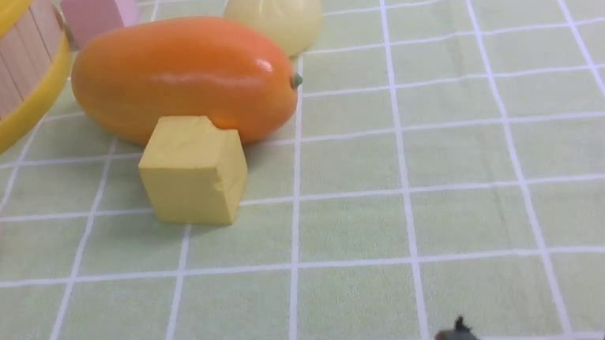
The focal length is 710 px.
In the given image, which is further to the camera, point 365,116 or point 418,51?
point 418,51

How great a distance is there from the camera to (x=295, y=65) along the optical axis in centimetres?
39.6

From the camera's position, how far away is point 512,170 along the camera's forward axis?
31.1 cm

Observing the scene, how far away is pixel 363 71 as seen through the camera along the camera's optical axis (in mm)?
380

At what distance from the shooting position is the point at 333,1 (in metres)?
0.438

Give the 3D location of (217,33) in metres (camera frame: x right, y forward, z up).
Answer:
(-0.038, 0.322, 0.061)

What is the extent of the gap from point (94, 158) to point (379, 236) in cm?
15.4

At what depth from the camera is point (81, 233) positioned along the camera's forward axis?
31.6 centimetres

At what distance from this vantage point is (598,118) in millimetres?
329

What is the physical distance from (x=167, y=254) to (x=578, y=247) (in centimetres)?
16.2

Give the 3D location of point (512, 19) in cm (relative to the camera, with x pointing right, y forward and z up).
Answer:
(11.1, 39.7, 8.0)

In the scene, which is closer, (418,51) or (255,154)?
(255,154)

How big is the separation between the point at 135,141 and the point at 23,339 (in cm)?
12.0

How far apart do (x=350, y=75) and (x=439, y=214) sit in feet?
0.364

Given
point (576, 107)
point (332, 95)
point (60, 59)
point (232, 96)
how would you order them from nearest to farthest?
point (232, 96), point (576, 107), point (332, 95), point (60, 59)

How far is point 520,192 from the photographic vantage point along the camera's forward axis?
0.987ft

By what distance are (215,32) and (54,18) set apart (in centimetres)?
14.2

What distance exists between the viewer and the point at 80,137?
1.216 ft

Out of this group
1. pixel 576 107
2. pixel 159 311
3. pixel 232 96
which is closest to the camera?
pixel 159 311

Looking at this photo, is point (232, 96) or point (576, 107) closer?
point (232, 96)

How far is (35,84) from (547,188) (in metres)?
0.262

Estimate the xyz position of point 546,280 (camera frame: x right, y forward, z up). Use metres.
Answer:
(0.089, 0.266, -0.041)

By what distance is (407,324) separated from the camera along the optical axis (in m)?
0.259
